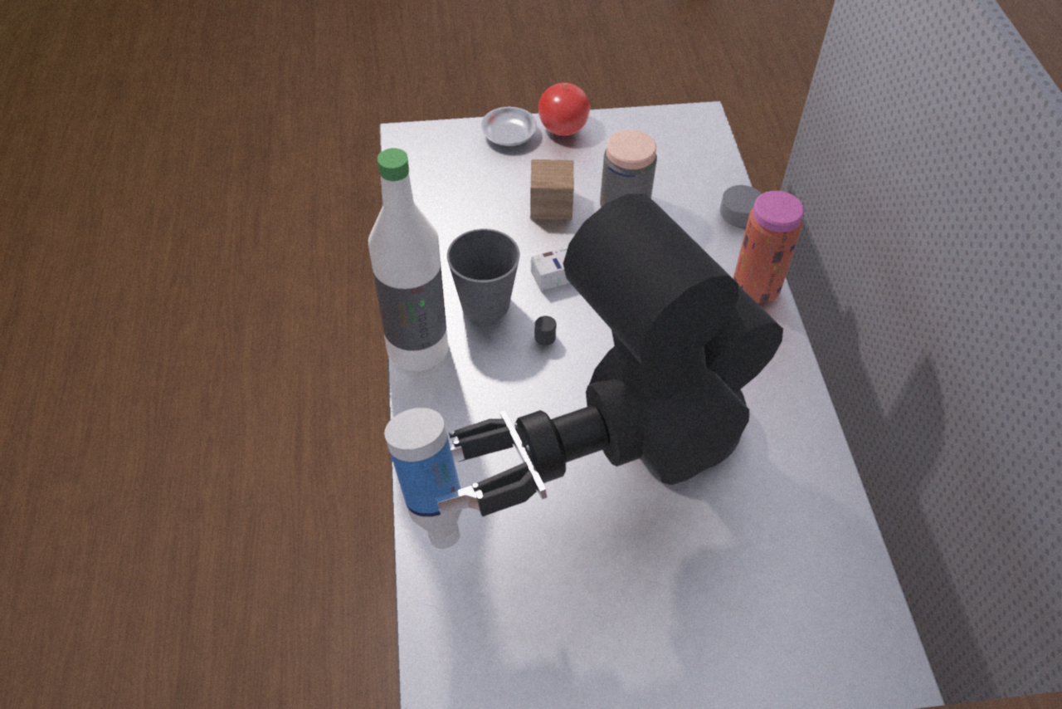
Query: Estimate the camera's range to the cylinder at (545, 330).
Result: around 1.17 meters
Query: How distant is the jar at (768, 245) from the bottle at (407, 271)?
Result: around 0.43 meters
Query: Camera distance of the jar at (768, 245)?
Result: around 1.15 meters
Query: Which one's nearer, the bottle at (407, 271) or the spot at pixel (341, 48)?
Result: the bottle at (407, 271)
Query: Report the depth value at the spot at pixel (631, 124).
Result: around 1.45 meters
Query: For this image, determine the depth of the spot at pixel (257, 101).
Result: around 2.91 meters
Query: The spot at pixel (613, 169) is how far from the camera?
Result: around 1.26 meters
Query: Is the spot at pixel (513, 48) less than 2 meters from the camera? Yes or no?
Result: no
